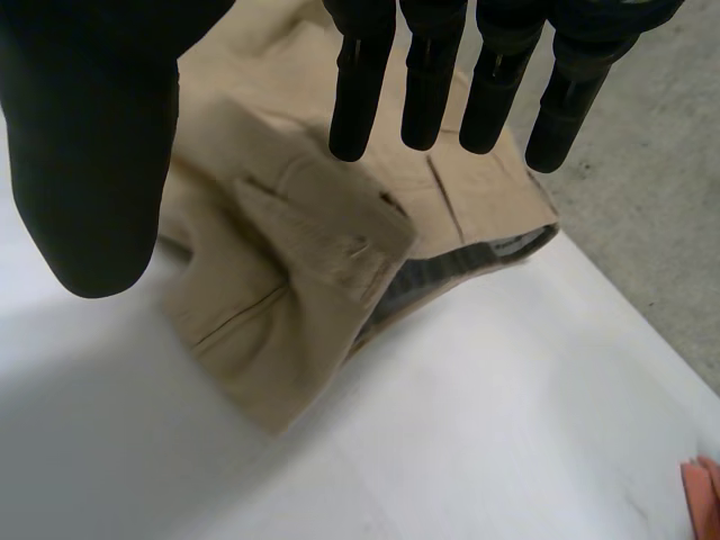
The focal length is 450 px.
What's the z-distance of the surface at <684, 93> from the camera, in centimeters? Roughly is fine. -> 51 centimeters.
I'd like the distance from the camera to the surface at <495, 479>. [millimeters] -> 230 millimeters.
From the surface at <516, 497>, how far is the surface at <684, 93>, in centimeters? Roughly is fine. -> 52 centimeters.
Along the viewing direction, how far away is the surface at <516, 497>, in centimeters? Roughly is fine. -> 23 centimeters.
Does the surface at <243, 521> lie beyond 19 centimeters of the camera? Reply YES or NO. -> NO.
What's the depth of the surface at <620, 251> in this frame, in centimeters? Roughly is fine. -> 58 centimeters.
